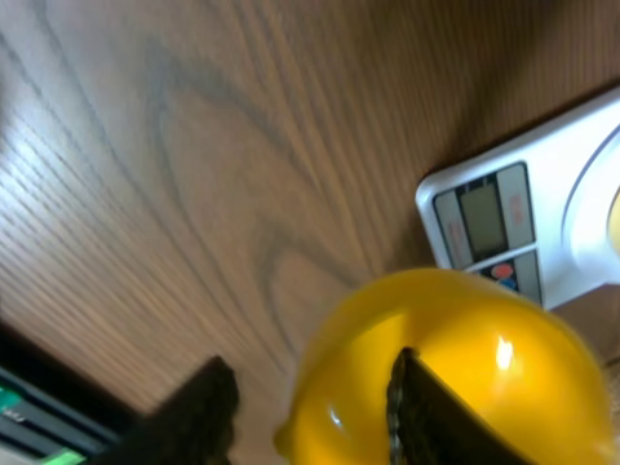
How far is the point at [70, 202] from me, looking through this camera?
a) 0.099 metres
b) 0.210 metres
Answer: b) 0.210 metres
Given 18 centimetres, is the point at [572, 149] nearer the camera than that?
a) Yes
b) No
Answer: b) No
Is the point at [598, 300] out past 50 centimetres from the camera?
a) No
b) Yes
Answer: a) No
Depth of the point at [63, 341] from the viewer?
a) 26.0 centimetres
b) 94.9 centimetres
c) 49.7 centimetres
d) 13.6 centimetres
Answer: a) 26.0 centimetres
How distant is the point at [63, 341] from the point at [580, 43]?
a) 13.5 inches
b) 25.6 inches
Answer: a) 13.5 inches
